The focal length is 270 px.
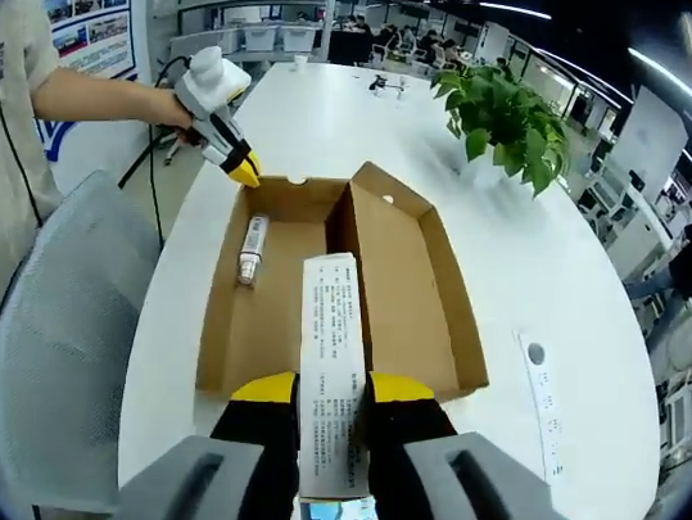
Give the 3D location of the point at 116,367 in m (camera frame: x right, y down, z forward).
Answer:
(-0.309, 0.150, 0.245)

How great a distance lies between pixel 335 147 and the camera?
24.25 inches

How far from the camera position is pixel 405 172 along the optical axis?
0.587m

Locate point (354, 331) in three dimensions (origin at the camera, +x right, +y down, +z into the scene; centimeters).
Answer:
(0.4, 3.3, 12.1)

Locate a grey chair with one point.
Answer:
(62, 338)

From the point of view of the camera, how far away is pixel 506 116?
425 millimetres

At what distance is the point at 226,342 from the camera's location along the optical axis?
0.284 m

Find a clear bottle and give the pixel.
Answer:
[252,248]

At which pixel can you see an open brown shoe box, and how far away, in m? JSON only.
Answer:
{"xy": [267, 325], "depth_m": 0.317}

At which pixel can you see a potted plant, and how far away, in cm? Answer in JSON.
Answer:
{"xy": [505, 113], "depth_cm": 42.2}

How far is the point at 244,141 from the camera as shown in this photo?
34.0 centimetres

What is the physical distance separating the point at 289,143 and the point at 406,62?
589.9cm

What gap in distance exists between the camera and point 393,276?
0.318 meters

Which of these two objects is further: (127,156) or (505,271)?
(127,156)

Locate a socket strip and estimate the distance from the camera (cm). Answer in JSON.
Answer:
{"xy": [539, 383], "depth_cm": 31.2}

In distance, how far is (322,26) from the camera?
62.63 inches

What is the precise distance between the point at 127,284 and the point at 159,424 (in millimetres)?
205

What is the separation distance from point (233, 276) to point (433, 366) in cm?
26.5

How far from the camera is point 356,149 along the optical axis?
620 millimetres

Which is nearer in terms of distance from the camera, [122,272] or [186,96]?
[186,96]

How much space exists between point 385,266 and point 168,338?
0.950 ft

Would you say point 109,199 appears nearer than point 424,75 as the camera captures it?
Yes
